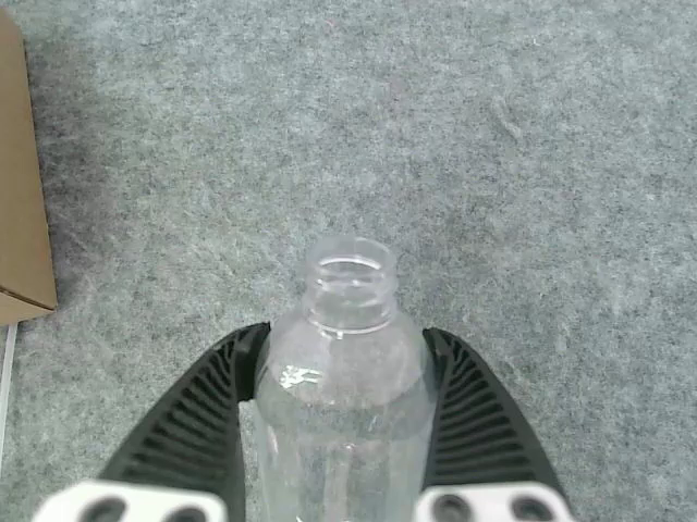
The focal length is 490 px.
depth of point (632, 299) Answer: 0.232 meters
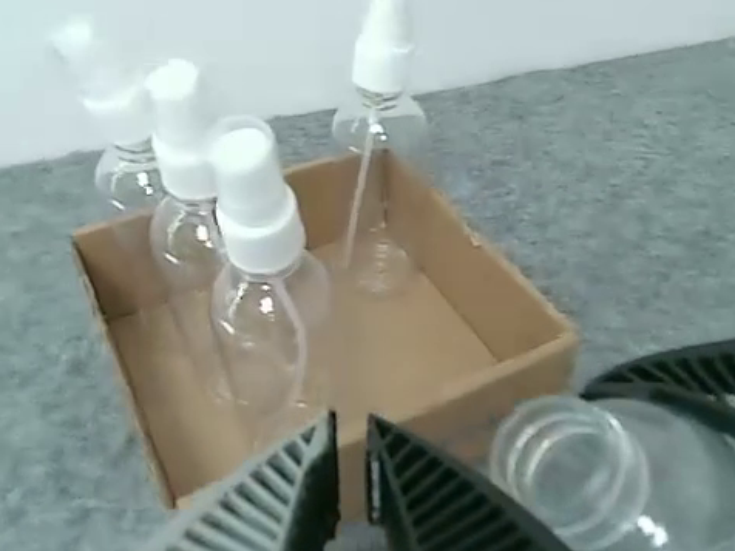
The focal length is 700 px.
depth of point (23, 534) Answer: 0.292 meters
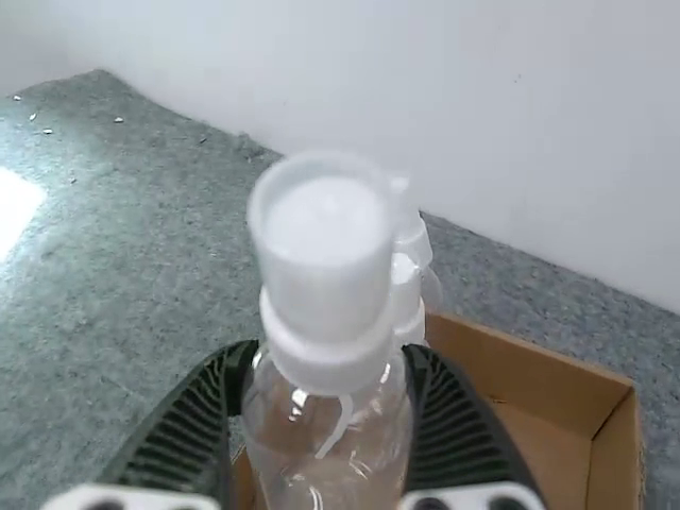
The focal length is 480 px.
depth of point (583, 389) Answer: 0.254 meters
